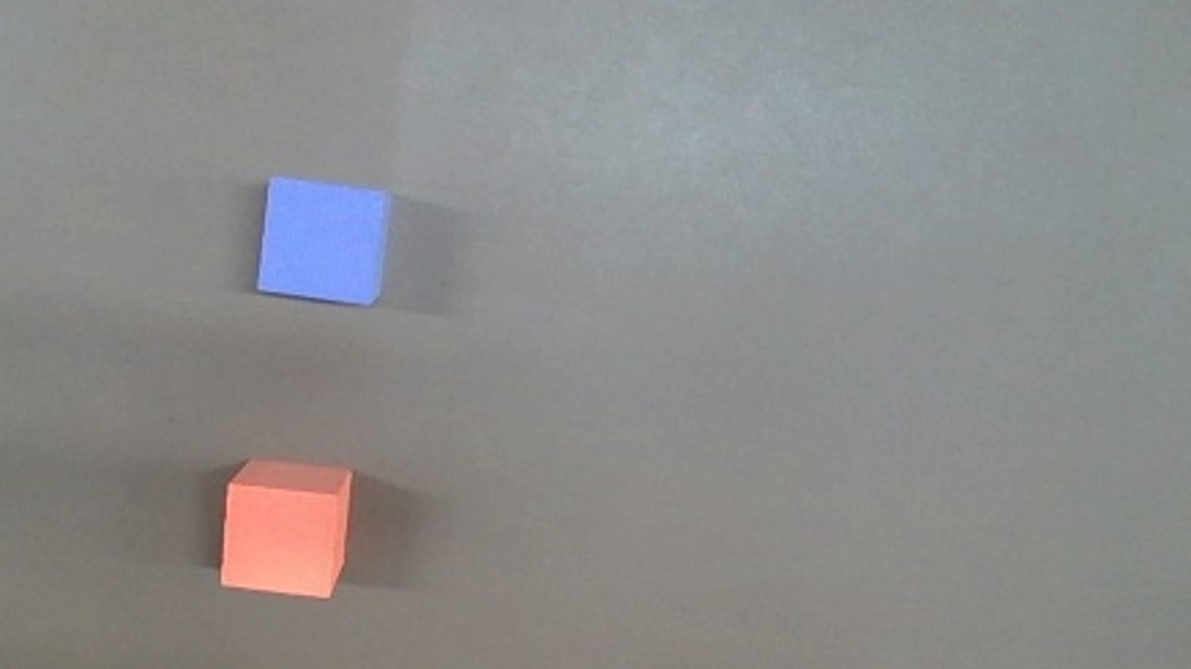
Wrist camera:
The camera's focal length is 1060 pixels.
Prompt: Can I get the width of the blue block at x=323, y=252?
Response: approximately 63 mm

